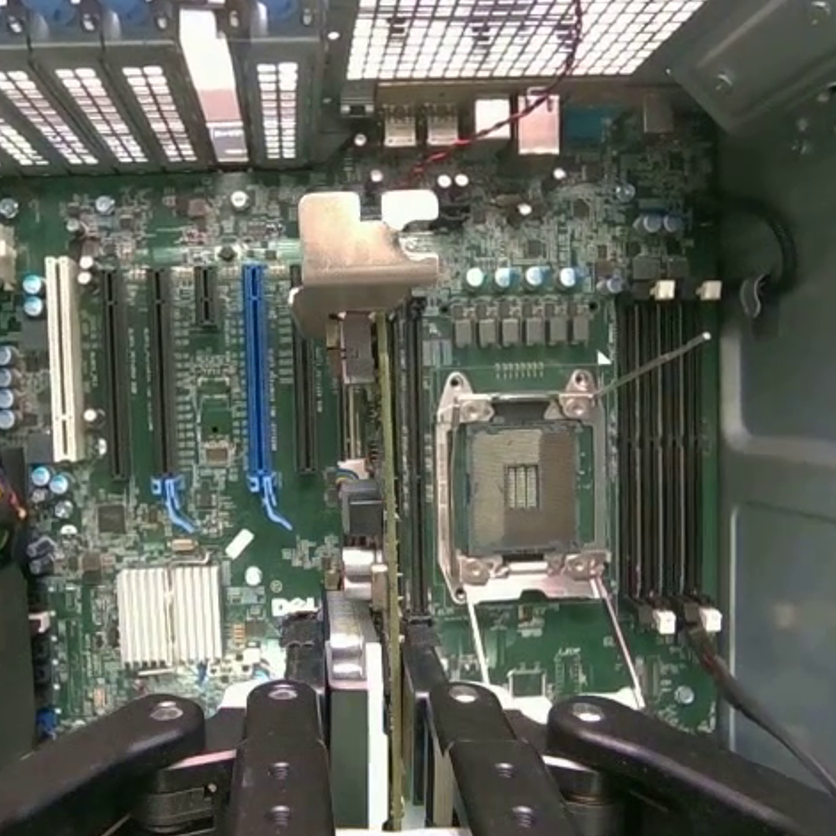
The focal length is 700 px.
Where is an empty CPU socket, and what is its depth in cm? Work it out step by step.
Position in the image: (517, 487)
Endpoints: (518, 394), (524, 591)
Apparent size = sqrt((524 - 518)^2 + (591 - 394)^2) = 197 px
Physical size: about 8.6 cm
Depth = focal length * physical size / apparent size = 700 * 8.6 / 197 = 30.6 cm
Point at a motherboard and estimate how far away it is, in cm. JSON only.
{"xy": [192, 529], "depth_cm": 30.4}
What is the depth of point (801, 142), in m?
0.256
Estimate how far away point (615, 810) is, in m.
0.097
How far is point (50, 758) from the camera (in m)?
0.089
